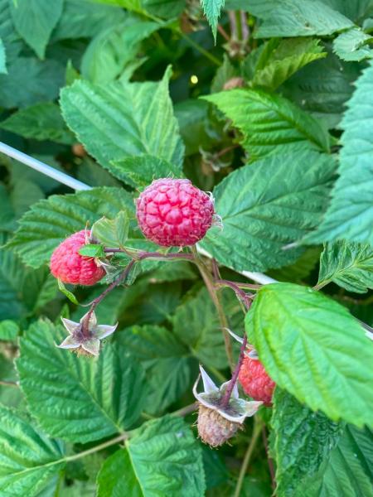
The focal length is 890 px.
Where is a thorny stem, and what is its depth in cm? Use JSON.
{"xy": [216, 303], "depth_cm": 25.8}
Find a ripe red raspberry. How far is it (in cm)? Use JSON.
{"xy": [174, 213], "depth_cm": 22.4}
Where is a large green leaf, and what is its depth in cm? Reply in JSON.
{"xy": [269, 209], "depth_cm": 27.3}
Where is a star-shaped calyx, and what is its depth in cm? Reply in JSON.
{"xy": [220, 411], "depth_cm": 23.2}
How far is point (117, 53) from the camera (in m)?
0.35
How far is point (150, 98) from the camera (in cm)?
32.0
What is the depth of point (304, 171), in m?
0.27
